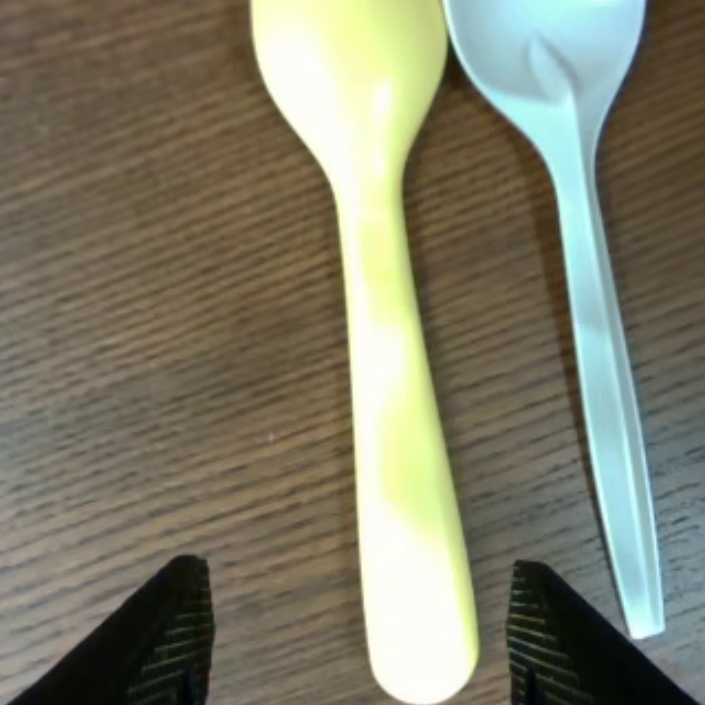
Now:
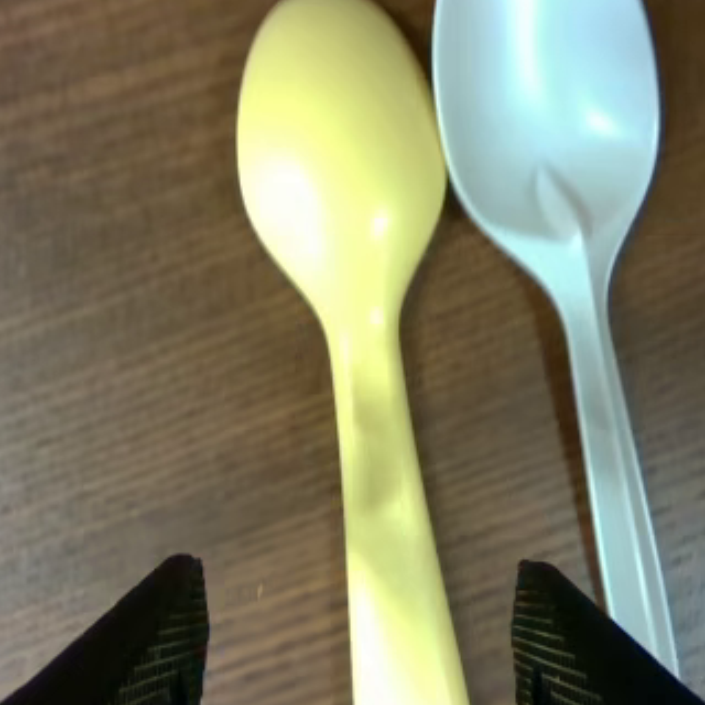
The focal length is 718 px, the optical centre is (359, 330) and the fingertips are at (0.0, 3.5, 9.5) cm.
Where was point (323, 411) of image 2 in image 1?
[331, 268]
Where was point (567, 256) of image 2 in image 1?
[559, 123]
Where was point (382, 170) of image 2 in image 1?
[388, 37]
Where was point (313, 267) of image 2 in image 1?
[323, 131]
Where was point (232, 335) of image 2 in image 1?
[245, 196]
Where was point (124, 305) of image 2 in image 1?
[143, 166]
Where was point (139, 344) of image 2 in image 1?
[157, 204]
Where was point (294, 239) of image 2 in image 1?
[304, 103]
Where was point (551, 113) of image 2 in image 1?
out of view
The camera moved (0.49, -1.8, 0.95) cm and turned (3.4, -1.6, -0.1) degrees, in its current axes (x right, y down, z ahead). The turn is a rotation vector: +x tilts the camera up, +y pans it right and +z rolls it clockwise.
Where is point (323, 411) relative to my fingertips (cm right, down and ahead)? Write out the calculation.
Same point in image 1: (331, 268)
Lens distortion: small
Without the rotation = (331, 268) rotated by (-3.4, 1.6, 0.1) degrees = (351, 311)
Disparity in y = 311 - 411 = -100 px
Pixels from centre = 311 - 330 = -19 px
Depth = (focal length * move down - pixels from centre * move ahead) / disparity = (718 * (-1.8) - (-19) * 0.95) / (-100) = (-1292.4 - (-18.05)) / (-100) = -1274.35 / (-100) = 12.7 cm
Right of the camera = (x - centre x) * depth / focal length = (323 - 359) * 12.7 / 718 = -0.6 cm
Down from the camera = (y - centre y) * depth / focal length = (411 - 330) * 12.7 / 718 = 1.4 cm
Offset = (right, down, depth) - fingertips = (-0.6, 1.4, 12.7) - (0.0, 3.5, 9.5) = (-0.6, -2.1, 3.2) cm
Would closing now pinch that exact spot? no
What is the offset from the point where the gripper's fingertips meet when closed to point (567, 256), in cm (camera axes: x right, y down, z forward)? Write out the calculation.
Same point in image 1: (559, 123)
Lens distortion: small
Without the rotation = (559, 123) rotated by (-3.4, 1.6, 0.1) degrees = (578, 167)
Disparity in y = 167 - 256 = -89 px
Pixels from centre = 167 - 330 = -163 px
Depth = (focal length * move down - pixels from centre * move ahead) / disparity = (718 * (-1.8) - (-163) * 0.95) / (-89) = (-1292.4 - (-154.85)) / (-89) = -1137.55 / (-89) = 12.8 cm
Right of the camera = (x - centre x) * depth / focal length = (567 - 359) * 12.8 / 718 = 3.7 cm
Down from the camera = (y - centre y) * depth / focal length = (256 - 330) * 12.8 / 718 = -1.3 cm
Offset = (right, down, depth) - fingertips = (3.7, -1.3, 12.8) - (0.0, 3.5, 9.5) = (3.7, -4.8, 3.3) cm
Would closing now pinch that exact spot? no
